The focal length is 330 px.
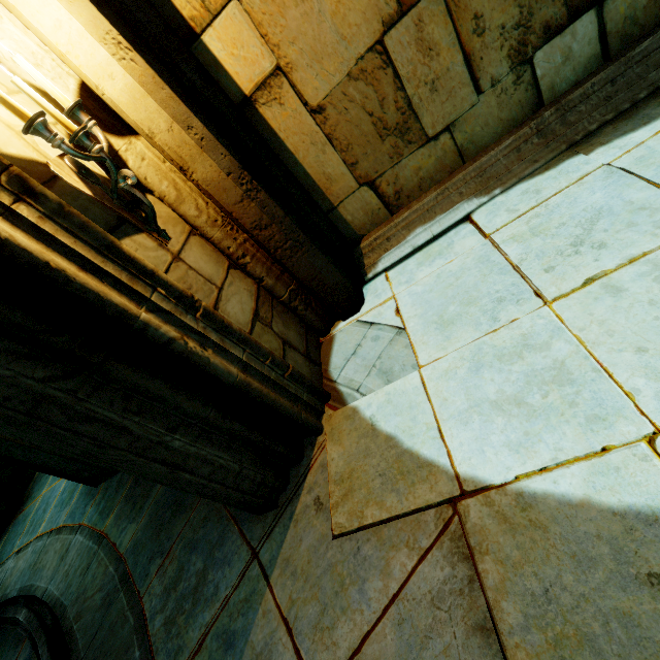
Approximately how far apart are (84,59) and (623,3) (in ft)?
10.6

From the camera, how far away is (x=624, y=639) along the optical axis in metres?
1.03

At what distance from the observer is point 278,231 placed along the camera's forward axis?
2352mm

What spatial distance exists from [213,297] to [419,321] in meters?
1.43

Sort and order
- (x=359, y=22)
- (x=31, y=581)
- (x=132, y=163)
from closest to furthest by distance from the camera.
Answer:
1. (x=132, y=163)
2. (x=359, y=22)
3. (x=31, y=581)

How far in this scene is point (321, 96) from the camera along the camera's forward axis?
2334 millimetres

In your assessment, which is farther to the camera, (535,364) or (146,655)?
(146,655)

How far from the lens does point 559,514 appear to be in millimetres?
1292

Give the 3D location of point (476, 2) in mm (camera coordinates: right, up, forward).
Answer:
(918, 2046, 2062)

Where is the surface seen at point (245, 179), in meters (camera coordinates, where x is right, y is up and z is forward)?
(-0.55, 0.98, 2.16)

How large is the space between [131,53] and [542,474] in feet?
9.30

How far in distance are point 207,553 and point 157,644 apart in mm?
594

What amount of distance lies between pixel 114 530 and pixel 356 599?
3.10m

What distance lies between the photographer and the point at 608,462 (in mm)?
1286

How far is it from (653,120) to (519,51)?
0.97 meters

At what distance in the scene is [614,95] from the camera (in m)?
2.28

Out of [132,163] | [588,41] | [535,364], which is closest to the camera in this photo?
[535,364]

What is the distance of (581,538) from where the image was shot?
1.22 m

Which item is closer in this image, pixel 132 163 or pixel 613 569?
pixel 613 569

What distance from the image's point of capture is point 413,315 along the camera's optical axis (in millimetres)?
2473

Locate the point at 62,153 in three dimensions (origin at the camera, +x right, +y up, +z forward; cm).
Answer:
(-137, 90, 169)

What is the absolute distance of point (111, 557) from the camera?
3.20 metres

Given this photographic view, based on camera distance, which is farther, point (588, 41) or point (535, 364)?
point (588, 41)
